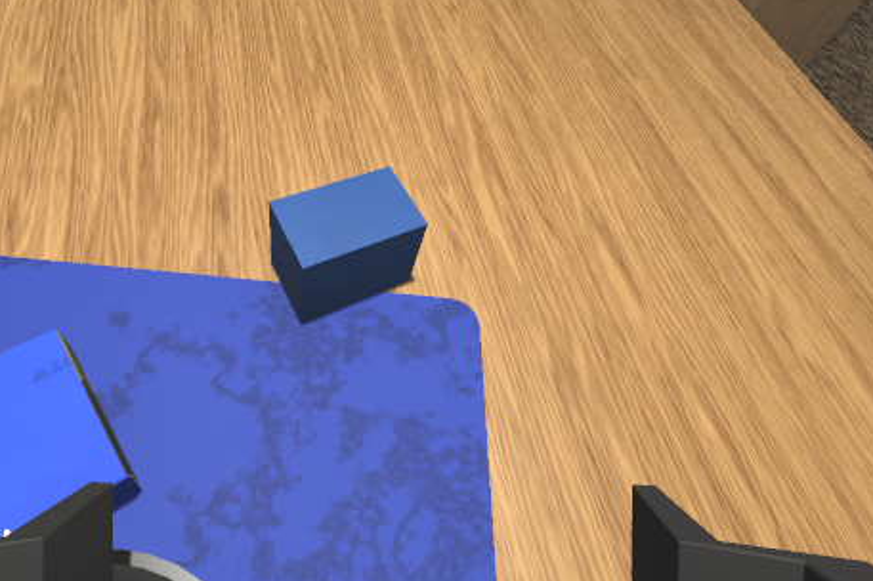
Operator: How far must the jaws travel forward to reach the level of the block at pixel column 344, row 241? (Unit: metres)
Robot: Looks like 0.134 meters.
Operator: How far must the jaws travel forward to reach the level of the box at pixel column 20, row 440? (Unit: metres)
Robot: Looks like 0.090 meters.
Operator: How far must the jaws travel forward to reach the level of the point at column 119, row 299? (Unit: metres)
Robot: Looks like 0.153 meters.
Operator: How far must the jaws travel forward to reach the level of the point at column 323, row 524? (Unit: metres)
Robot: Looks like 0.115 meters.
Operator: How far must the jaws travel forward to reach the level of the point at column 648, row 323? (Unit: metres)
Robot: Looks like 0.203 meters.
